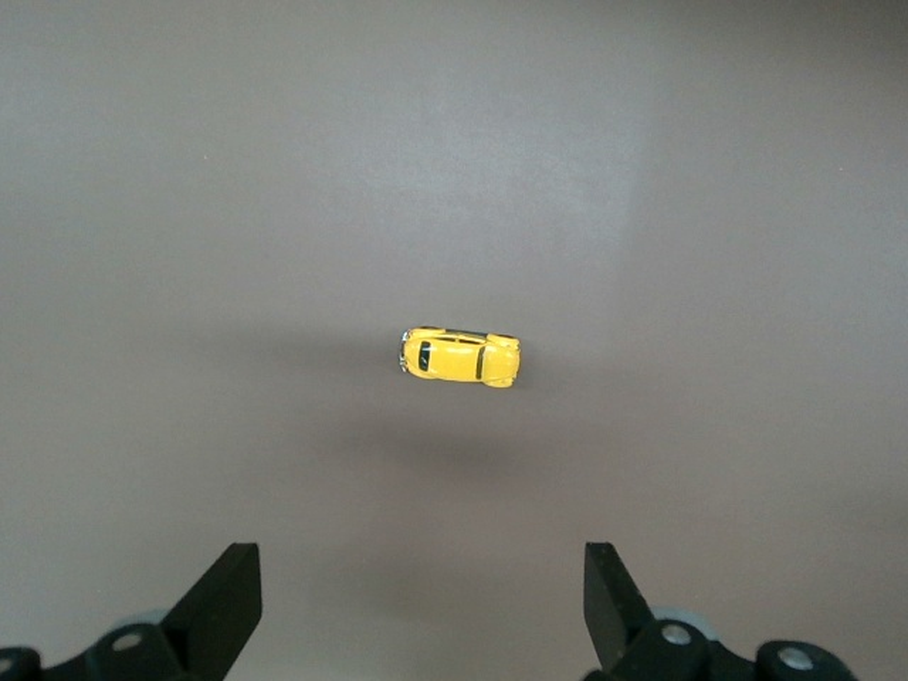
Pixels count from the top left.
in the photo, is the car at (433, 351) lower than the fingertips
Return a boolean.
false
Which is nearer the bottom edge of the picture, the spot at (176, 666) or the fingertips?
the spot at (176, 666)
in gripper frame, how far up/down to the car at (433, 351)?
3.0cm up
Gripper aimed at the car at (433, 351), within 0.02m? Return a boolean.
false
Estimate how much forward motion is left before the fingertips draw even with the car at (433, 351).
approx. 32.3cm
